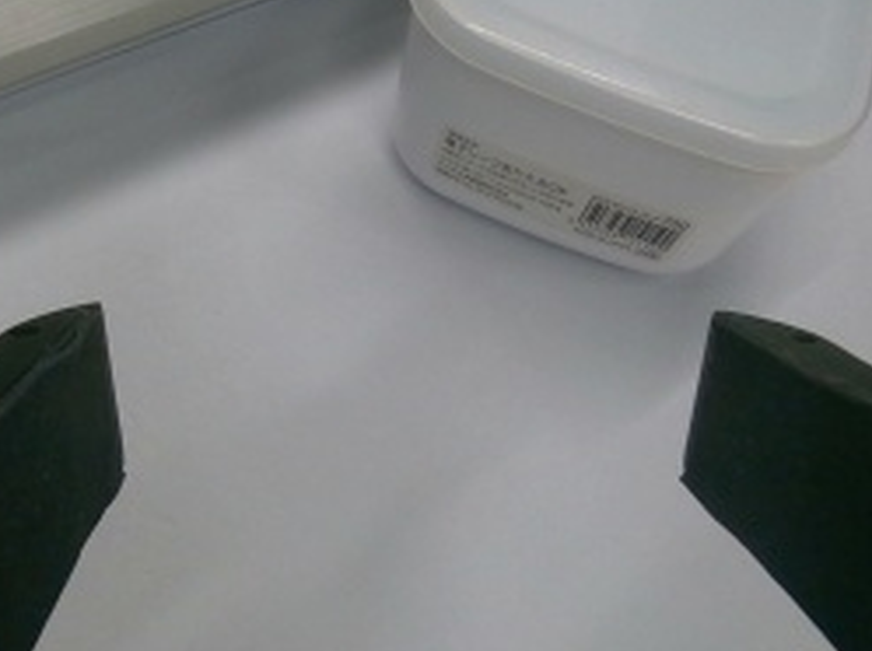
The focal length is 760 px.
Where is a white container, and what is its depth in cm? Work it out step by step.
Location: (635, 82)
Edges: (400, 112), (866, 112)
Size in pixels = 866 - 400 = 466 px
Actual size ≈ 10.9 cm
Depth = focal length * actual size / size in pixels = 760 * 10.9 / 466 = 17.8 cm
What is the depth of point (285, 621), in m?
0.17
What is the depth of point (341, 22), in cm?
25.8
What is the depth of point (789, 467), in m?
0.09
